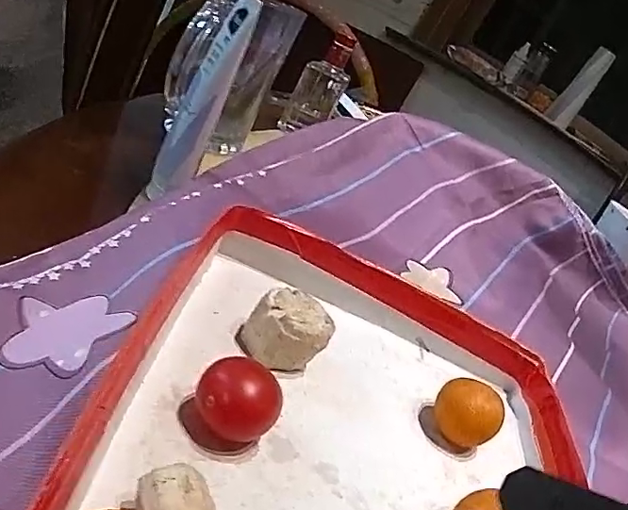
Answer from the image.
farther from camera (pixel (171, 399) vs pixel (490, 423)): pixel (490, 423)
real distance pixel (41, 362) to pixel (242, 21): 24.3 cm
pixel (41, 362) depth value: 22.6 cm
farther from camera (pixel (243, 483) vs pixel (625, 29)): pixel (625, 29)
pixel (481, 358) z-depth: 32.4 cm
sensor-to-pixel (242, 21) distance: 35.4 cm
